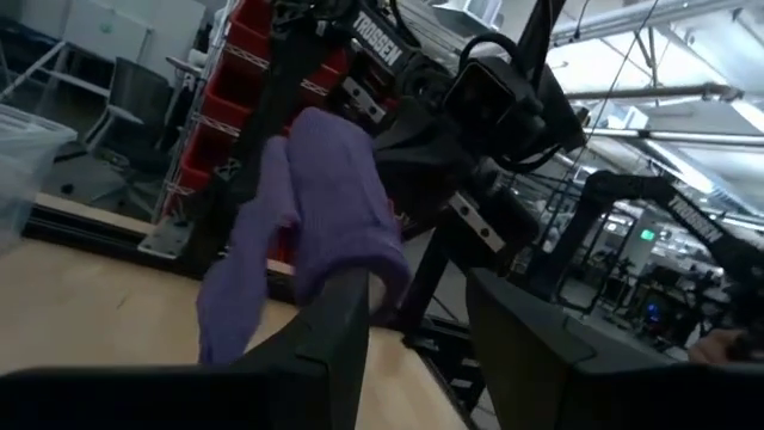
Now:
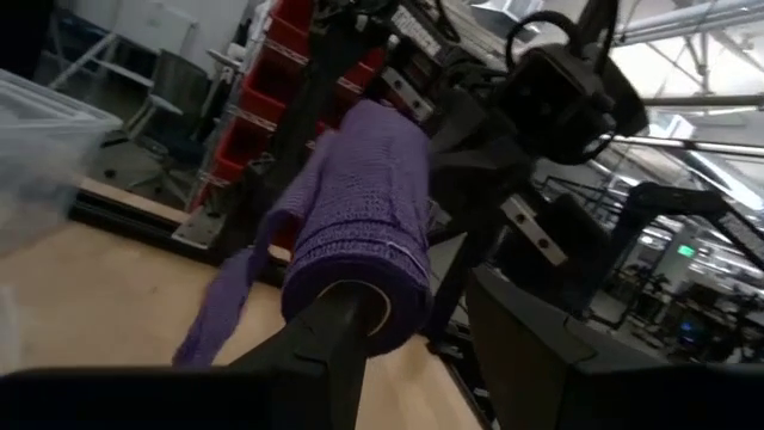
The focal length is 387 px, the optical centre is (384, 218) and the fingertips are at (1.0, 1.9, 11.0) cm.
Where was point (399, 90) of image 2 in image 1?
[357, 97]
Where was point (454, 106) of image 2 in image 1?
[404, 111]
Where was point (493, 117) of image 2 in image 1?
[439, 120]
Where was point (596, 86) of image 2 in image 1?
[527, 92]
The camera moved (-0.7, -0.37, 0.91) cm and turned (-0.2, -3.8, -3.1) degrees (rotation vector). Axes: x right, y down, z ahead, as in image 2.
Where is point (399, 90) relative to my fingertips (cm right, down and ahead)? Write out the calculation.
Same point in image 1: (357, 97)
Lens distortion: small
With the camera's turn undone = (357, 97) rotated by (0.2, 3.8, 3.1) degrees = (389, 95)
Disparity in x = 389 - 399 = -10 px
Pixels from centre = 389 - 384 = 5 px
Depth = (focal length * move right - pixels from centre * move ahead) / disparity = (387 * (-0.7) - 5 * 0.91) / (-10) = (-270.9 - 4.55) / (-10) = -275.45 / (-10) = 27.5 cm
Right of the camera = (x - centre x) * depth / focal length = (399 - 384) * 27.5 / 387 = 1.1 cm
Down from the camera = (y - centre y) * depth / focal length = (90 - 218) * 27.5 / 387 = -9.1 cm
From the fingertips = (right, down, depth) - fingertips = (1.1, -9.1, 27.5) - (1.0, 1.9, 11.0) = (0.1, -11.0, 16.5) cm
Between the fingers? no
